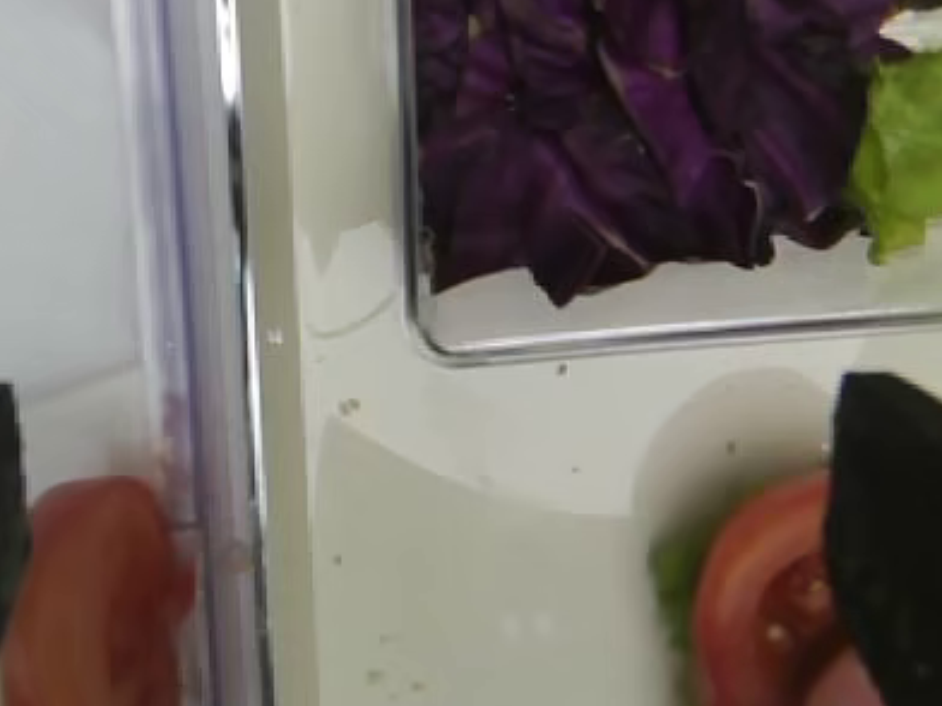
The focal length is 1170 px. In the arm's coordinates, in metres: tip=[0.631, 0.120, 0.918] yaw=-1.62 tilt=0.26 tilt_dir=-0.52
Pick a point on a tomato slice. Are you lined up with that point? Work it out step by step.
Tomato slice: at (106, 599)
Where the gripper would land: (347, 236)
Offset right in the picture ≈ -0.047 m
Offset up in the picture ≈ -0.059 m
Picture right, in the arm's axes = (cos(yaw), sin(yaw)) = (cos(-1.62), sin(-1.62)) = (-0.049, -0.999)
Picture up, in the arm's axes = (-sin(yaw), cos(yaw)) = (0.999, -0.049)
Move = offset right × picture right + offset up × picture up = -0.047 × (-0.049, -0.999) + (-0.059) × (0.999, -0.049) = (-0.057, 0.050) m
New position = tip + move = (0.631, 0.120) + (-0.057, 0.050) = (0.574, 0.170) m
Length of the move = √((-0.057)² + 0.050²) = 0.076 m
Lined up (within 0.02 m)? 0.076 ≥ 0.02, so no
